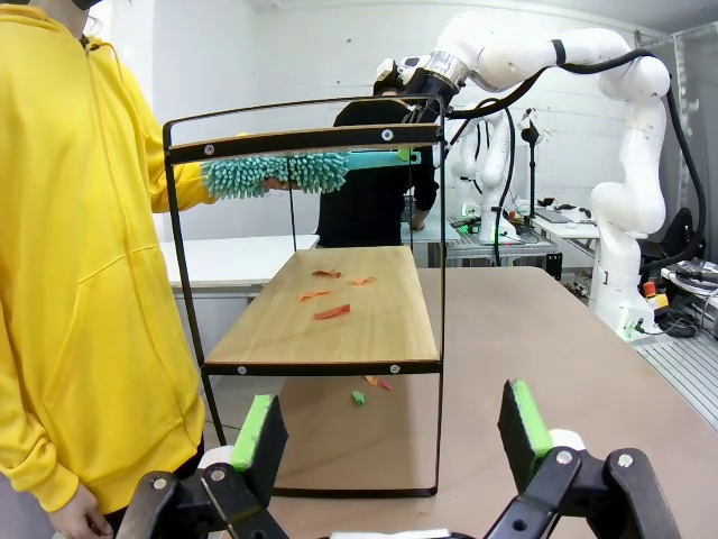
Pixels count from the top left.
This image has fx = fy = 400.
Depth ordering question: the surface at (157, 16) in front of the shelf at pixel (337, 321) relative to the camera? (Y/N)
Answer: N
Based on this photo, what's the distance between the shelf at pixel (337, 321) and the surface at (143, 354), in inches?
Answer: 12.4in
ok so the surface at (211, 90) and the surface at (143, 354), which one is further away from the camera in this shot
Answer: the surface at (211, 90)
For this image, is the camera closer to the surface at (71, 185) or not, when compared with the surface at (594, 346)? (Y/N)
Answer: Y
